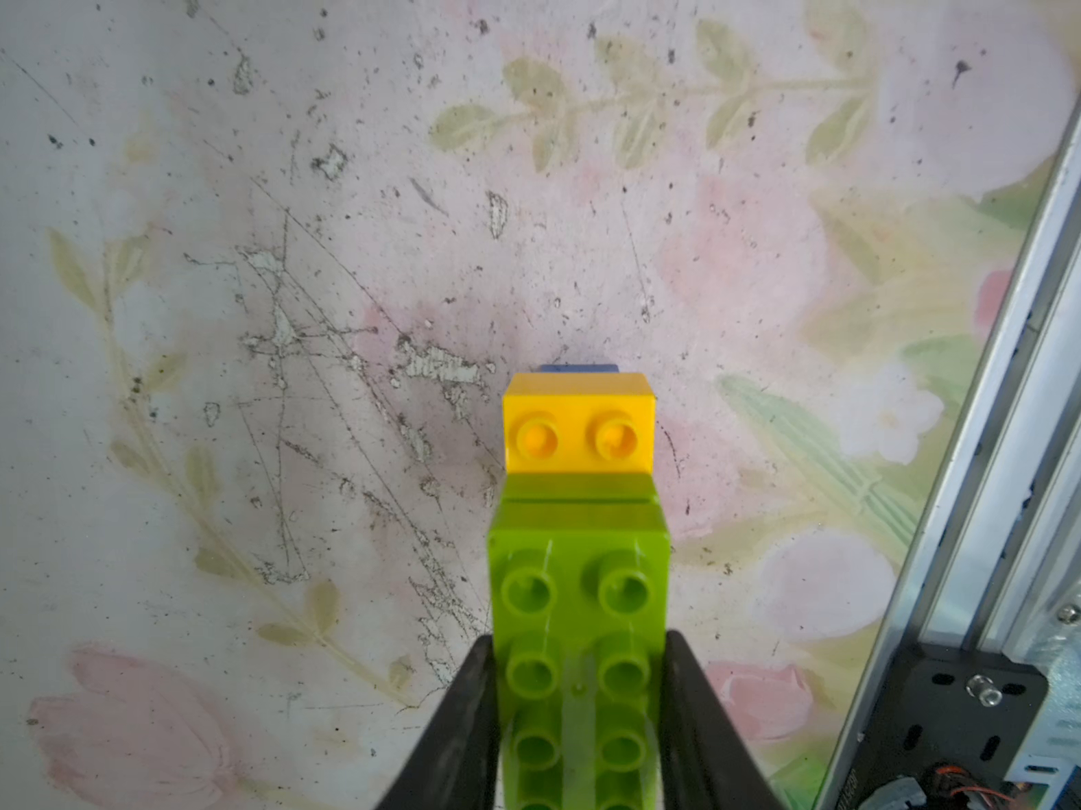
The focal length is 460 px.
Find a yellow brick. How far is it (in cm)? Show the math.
Pixel: (581, 421)
Edge pixels: (503, 422), (654, 422)
Span in the image = 654 - 503 = 151 px
Real span ≈ 3.0 cm
Depth = focal length · real span / span in the image = 460 · 3.0 / 151 = 9.1 cm
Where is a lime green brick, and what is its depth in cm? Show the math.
Pixel: (576, 558)
Edge pixels: (495, 648), (663, 648)
Span in the image = 663 - 495 = 168 px
Real span ≈ 3.0 cm
Depth = focal length · real span / span in the image = 460 · 3.0 / 168 = 8.2 cm
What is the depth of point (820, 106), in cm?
16.6
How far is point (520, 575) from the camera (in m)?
0.076
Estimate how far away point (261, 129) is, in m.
0.168
